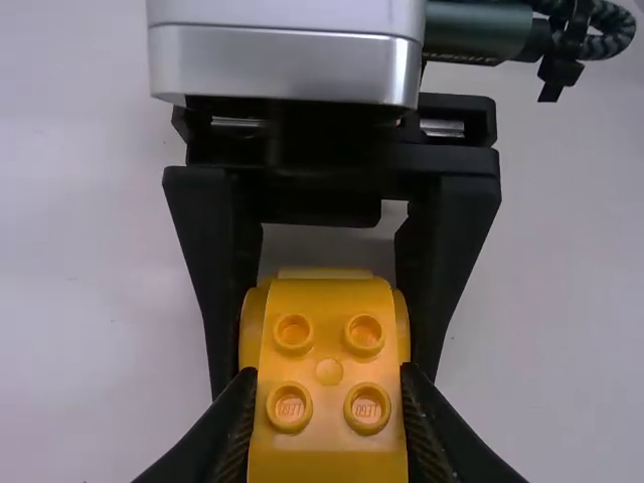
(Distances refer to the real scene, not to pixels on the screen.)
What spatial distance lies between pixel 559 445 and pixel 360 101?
0.14 meters

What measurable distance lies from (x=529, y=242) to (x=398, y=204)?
0.07 m

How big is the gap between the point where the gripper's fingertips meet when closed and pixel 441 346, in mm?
43

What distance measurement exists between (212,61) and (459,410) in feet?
0.45

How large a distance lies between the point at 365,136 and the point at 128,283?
122 millimetres

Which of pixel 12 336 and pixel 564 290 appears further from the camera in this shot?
pixel 564 290

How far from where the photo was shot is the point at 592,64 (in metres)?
0.29

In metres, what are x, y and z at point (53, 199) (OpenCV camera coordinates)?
(-0.139, -0.023, 0.196)

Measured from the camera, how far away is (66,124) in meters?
0.23

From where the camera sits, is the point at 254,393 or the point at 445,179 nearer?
the point at 254,393

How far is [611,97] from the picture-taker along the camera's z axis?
267 mm

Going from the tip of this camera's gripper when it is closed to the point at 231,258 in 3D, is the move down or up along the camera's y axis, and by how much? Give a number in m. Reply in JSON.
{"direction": "up", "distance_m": 0.031}

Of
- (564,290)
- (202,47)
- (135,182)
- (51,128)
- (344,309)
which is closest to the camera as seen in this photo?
(202,47)

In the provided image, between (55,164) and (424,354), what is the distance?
213mm

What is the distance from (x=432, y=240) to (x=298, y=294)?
4.2 cm

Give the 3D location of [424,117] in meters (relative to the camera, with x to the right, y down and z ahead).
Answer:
(0.029, -0.040, 0.122)

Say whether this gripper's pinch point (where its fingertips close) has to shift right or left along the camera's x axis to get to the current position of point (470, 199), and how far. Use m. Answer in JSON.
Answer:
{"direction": "right", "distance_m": 0.039}

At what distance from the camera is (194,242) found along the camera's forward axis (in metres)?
0.11

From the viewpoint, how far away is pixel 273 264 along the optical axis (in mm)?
178

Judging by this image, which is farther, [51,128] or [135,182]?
[51,128]

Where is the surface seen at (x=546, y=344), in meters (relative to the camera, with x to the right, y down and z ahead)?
(0.088, 0.041, 0.159)

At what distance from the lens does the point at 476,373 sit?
151 mm

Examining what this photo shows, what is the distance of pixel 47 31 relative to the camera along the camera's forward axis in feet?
0.96

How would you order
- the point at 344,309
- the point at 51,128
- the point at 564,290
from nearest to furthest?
the point at 344,309, the point at 564,290, the point at 51,128

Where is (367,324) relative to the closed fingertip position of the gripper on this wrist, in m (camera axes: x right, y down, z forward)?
(0.009, -0.015, 0.000)

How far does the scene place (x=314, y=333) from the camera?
0.311 feet

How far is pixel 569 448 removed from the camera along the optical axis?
0.14 meters
